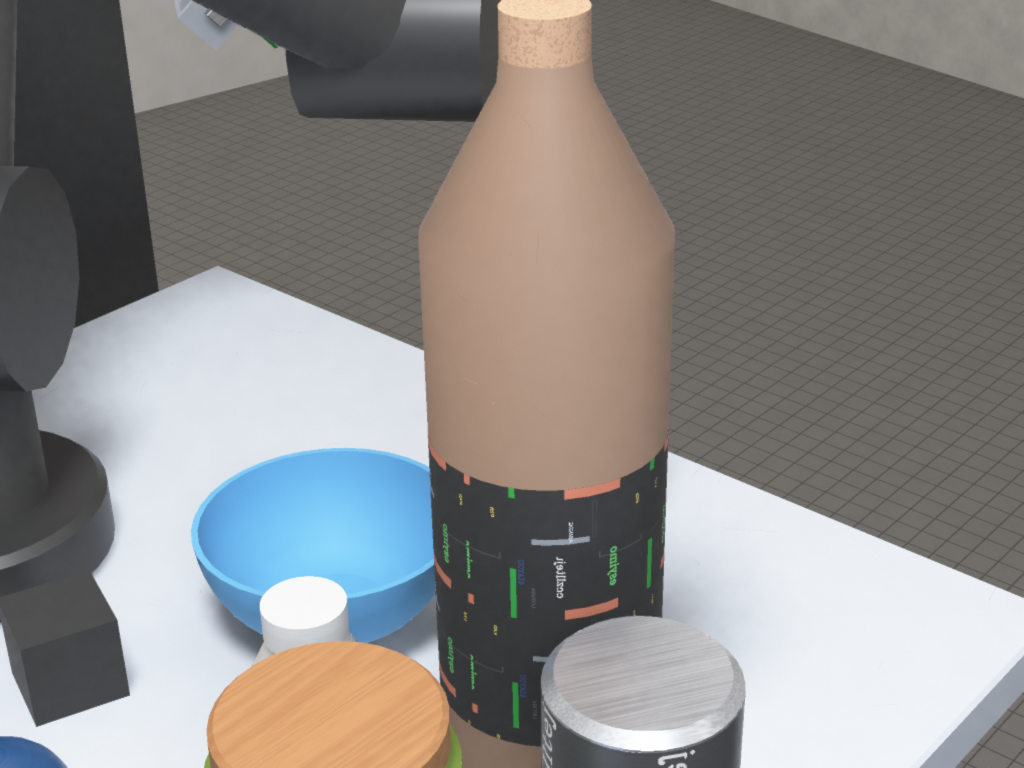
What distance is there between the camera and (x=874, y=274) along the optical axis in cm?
298.6

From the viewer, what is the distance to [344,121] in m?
3.713

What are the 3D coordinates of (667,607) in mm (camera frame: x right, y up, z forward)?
(72, -103, 764)

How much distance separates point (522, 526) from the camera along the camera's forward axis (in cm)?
57.7

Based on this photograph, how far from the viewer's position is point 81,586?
71.7 centimetres

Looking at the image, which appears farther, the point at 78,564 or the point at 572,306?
the point at 78,564

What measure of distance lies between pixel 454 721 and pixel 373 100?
0.409m

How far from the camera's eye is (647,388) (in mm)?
567

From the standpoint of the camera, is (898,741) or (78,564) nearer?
(898,741)

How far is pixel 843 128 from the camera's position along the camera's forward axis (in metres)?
3.622

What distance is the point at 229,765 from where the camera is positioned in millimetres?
474

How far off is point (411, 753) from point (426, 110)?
0.527m

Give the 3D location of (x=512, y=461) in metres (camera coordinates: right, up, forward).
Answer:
(0.000, -0.026, 0.565)

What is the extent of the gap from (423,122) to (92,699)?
3.077 metres

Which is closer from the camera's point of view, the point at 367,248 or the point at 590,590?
the point at 590,590

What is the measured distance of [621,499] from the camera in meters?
0.580

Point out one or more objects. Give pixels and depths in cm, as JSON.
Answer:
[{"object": "cube", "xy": [64, 647], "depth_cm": 68.9}]

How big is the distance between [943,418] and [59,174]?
1.759 meters
